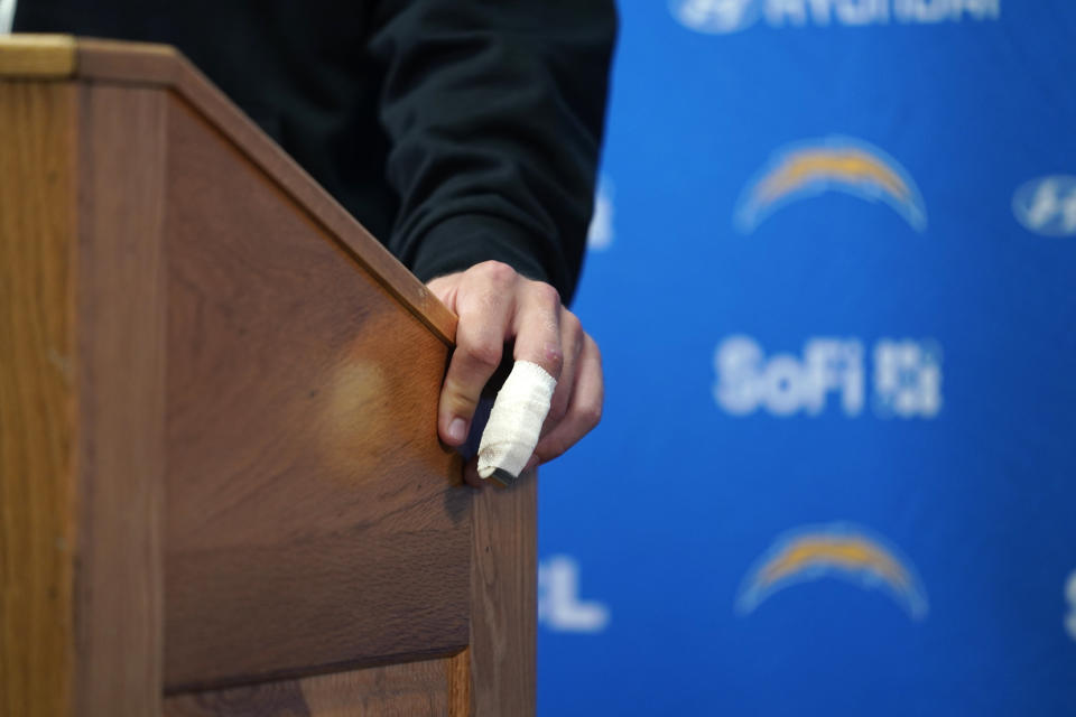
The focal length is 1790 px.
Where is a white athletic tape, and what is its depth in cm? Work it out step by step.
Position in the image: (516, 420)
Edges: (487, 477), (538, 365)
Size in pixels = √((538 - 487)² + (477 - 365)²) = 123 px
Real size ≈ 5.0 cm
Depth = focal length · real size / size in pixels = 1790 · 5.0 / 123 = 72.8 cm
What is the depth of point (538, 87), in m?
0.948
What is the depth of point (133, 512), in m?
0.599
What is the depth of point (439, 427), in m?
0.726
